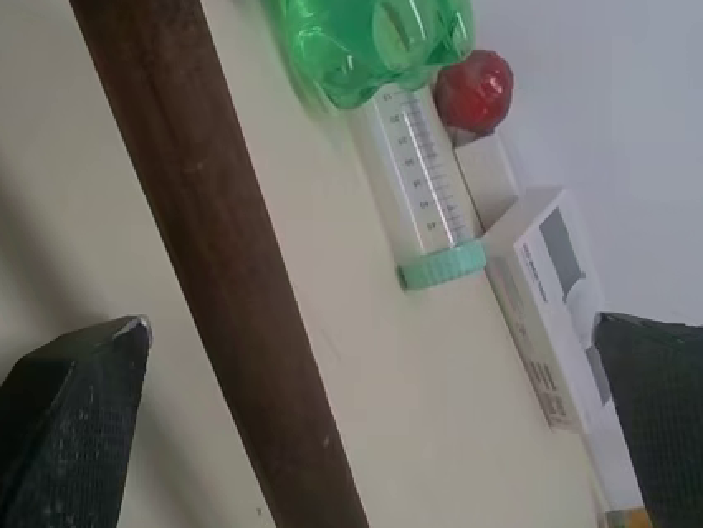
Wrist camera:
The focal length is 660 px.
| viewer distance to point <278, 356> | 0.079 meters. |
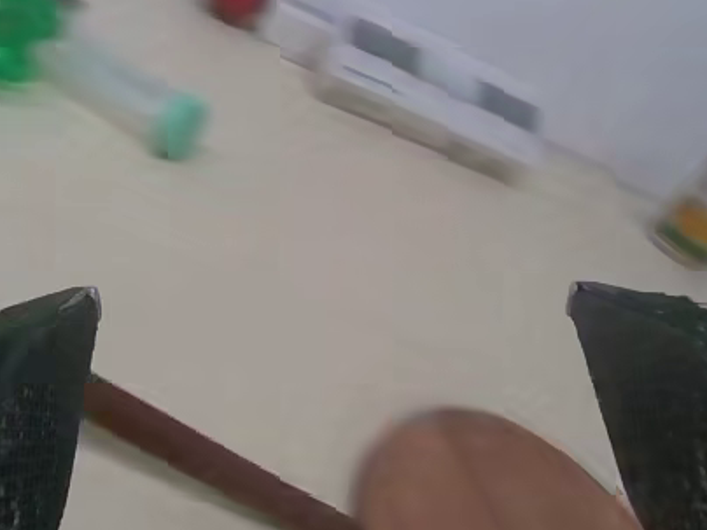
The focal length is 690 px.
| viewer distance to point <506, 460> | 0.278 meters. |
